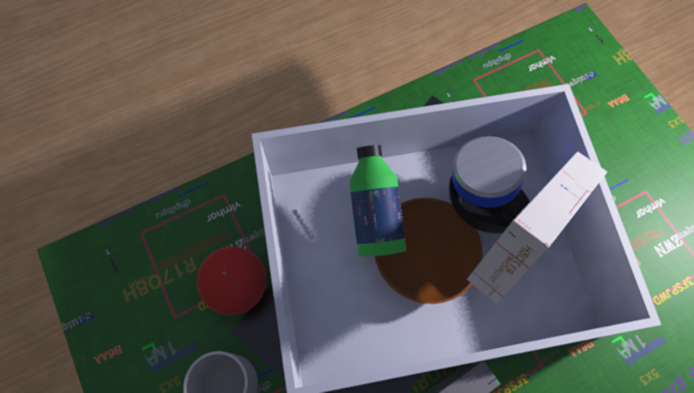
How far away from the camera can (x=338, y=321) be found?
0.65 meters

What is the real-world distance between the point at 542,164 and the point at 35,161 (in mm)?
1319

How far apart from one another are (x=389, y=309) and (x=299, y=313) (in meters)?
0.12

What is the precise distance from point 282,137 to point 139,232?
0.814 feet

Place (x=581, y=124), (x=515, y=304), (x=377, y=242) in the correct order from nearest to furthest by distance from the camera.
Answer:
(x=377, y=242), (x=581, y=124), (x=515, y=304)

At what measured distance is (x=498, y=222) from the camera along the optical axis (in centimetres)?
65.7

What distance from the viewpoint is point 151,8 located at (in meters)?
1.58

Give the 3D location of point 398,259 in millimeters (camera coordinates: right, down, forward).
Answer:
(69, 84, 676)

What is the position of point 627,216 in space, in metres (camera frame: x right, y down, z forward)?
(0.390, 0.028, 0.710)

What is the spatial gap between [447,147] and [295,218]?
0.24m

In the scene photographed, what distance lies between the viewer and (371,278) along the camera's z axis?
0.67 meters

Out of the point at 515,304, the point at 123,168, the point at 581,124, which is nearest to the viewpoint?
the point at 581,124

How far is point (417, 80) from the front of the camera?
779mm

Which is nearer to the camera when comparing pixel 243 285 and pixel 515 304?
pixel 243 285

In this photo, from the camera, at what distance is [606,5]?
5.305 feet

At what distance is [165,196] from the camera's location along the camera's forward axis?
70.7cm

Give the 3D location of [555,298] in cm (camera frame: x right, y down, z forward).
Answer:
(27.2, 13.3, 66.6)

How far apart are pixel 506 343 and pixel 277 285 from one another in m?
0.31

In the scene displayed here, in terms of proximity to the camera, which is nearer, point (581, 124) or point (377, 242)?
point (377, 242)

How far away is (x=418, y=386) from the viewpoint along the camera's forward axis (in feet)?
2.06

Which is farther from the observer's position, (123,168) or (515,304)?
(123,168)

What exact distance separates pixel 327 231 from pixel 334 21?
106.2 cm

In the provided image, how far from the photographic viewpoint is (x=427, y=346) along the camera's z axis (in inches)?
25.30
